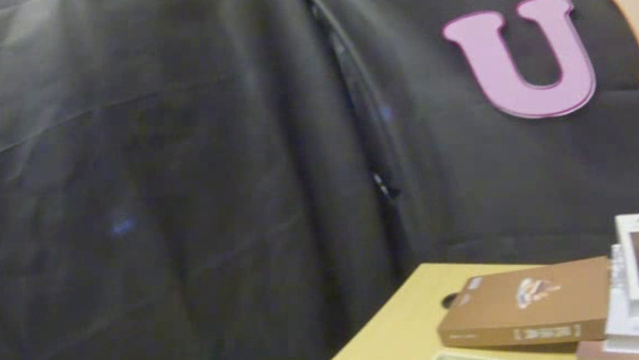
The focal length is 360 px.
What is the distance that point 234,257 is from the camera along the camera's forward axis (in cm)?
69.0

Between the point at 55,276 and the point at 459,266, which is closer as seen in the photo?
the point at 55,276

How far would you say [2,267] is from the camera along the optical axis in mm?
396

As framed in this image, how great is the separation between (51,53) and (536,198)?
43.12 inches

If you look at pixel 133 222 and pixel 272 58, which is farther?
pixel 272 58

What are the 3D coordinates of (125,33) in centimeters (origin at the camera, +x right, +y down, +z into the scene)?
(-38.7, -37.5, 62.4)

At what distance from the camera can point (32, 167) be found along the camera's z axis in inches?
18.49

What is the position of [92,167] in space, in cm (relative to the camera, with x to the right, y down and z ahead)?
(-38.6, -4.5, 54.3)

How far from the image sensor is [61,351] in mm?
420

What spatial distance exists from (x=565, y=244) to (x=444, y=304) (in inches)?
15.05

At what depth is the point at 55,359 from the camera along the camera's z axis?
407 mm

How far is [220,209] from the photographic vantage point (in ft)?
2.277

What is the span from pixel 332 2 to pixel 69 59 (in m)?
0.732

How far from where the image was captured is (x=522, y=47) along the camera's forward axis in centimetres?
69.2

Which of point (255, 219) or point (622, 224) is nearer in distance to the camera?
point (622, 224)

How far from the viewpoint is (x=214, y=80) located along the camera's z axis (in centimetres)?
74.4

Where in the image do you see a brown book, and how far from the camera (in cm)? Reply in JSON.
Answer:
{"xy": [527, 306], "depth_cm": 43.6}

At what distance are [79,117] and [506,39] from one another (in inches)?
35.27
